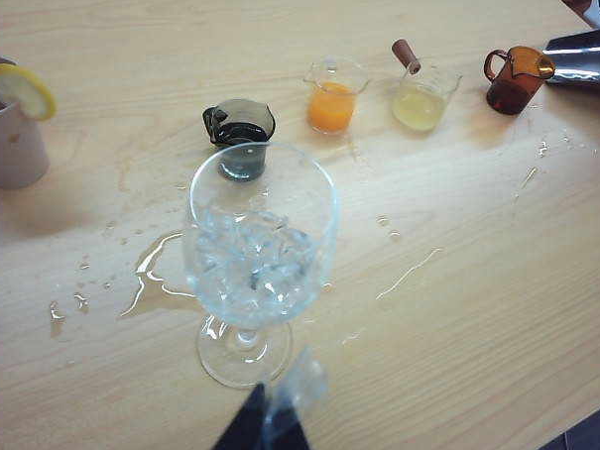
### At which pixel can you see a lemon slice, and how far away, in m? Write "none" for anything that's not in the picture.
(23, 91), 0.34 m

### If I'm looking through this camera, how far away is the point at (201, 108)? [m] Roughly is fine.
0.50 m

